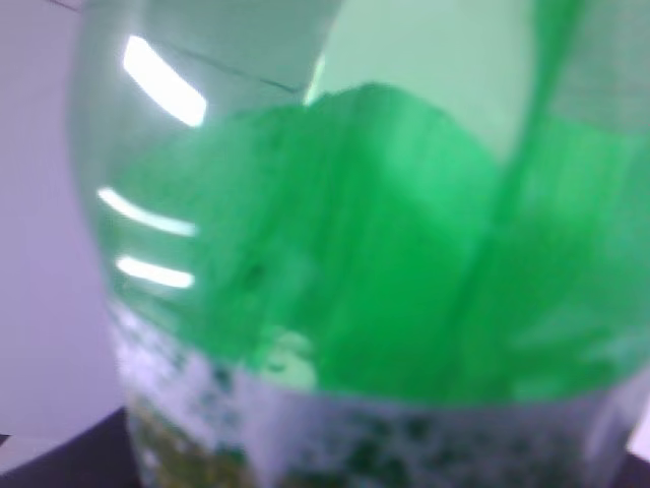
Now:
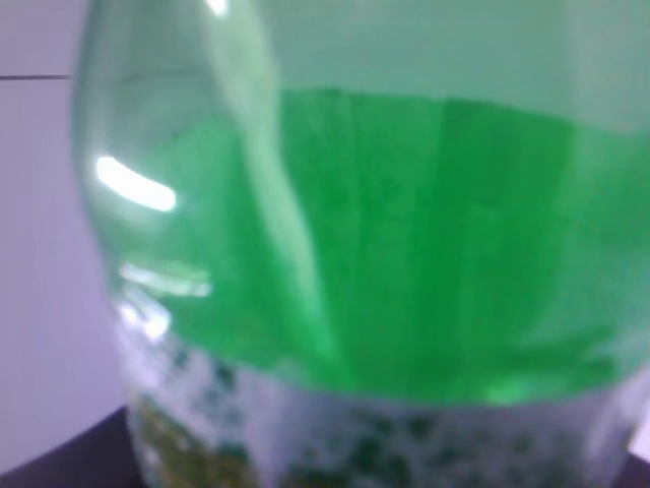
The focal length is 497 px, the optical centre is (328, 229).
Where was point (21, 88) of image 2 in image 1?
out of view
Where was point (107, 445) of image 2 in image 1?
on the gripper
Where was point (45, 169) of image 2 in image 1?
out of view
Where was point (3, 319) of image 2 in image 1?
out of view
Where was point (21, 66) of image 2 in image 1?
out of view
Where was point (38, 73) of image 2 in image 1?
out of view
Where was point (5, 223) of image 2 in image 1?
out of view
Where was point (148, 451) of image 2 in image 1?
on the gripper
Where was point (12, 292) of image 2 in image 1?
out of view
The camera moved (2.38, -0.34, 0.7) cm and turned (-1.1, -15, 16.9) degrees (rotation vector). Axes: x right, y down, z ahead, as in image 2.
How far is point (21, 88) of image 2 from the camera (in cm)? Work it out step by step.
In image 1: out of view, so can't triangulate
Depth ≈ 35.7 cm
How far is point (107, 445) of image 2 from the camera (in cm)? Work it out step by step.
In image 1: it moves with the camera, so can't triangulate
Depth ≈ 7.0 cm
